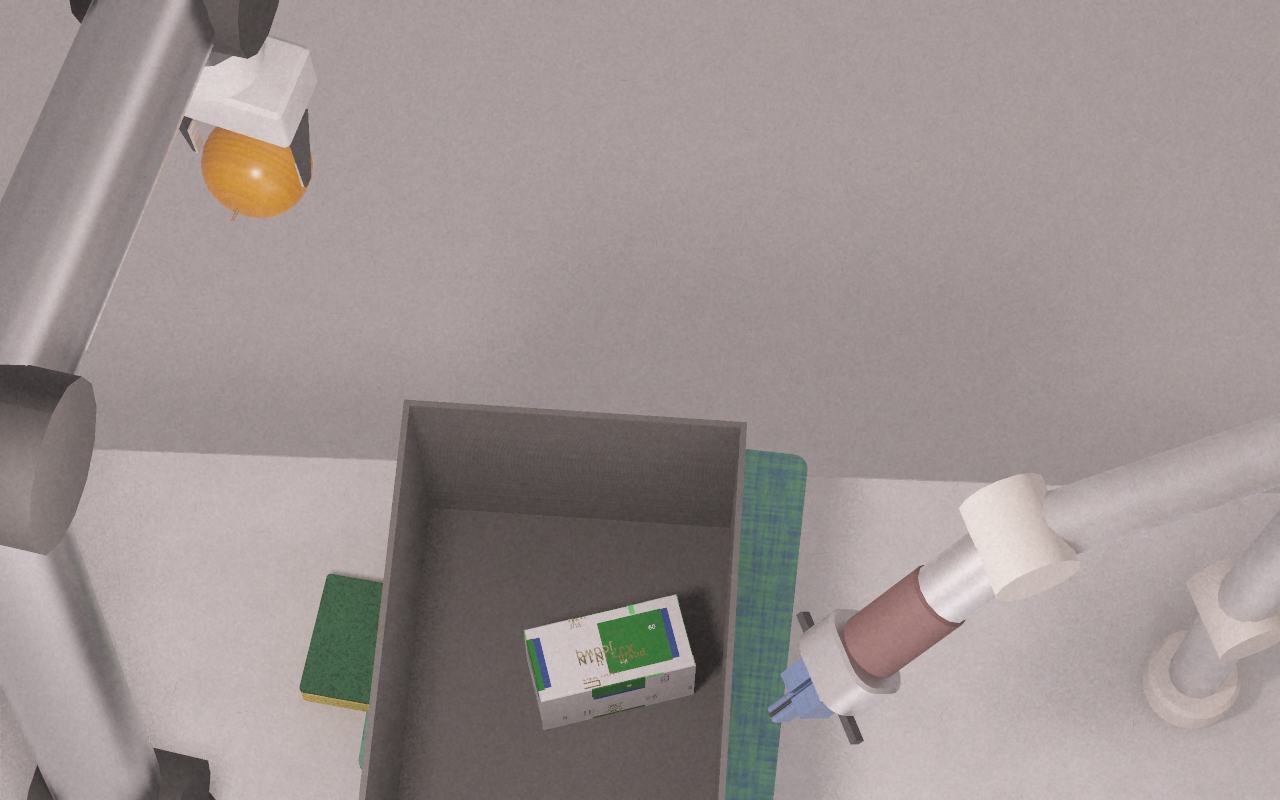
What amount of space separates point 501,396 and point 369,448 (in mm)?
159

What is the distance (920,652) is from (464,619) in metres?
0.555

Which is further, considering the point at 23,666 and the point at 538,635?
the point at 538,635

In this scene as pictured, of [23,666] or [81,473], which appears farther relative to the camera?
[23,666]

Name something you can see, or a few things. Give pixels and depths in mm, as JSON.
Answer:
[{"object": "box", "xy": [610, 661], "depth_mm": 2089}]

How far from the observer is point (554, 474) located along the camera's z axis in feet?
7.002

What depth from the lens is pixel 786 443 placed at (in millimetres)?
2990

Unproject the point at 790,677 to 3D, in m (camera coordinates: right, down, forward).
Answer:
(0.101, 0.186, 1.793)

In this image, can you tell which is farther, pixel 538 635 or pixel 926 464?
pixel 926 464

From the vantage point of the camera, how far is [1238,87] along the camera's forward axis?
10.402 feet

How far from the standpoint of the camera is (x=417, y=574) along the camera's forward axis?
7.100 ft

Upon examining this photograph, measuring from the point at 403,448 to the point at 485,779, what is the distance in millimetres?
298

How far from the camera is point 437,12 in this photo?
320.7cm

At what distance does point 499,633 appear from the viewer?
2181 mm

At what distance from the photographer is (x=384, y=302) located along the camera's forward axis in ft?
10.027

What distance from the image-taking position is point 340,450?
9.792 ft

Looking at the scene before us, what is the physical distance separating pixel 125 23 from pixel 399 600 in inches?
23.93

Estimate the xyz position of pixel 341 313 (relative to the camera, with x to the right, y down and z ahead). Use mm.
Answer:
(-340, -99, 3051)
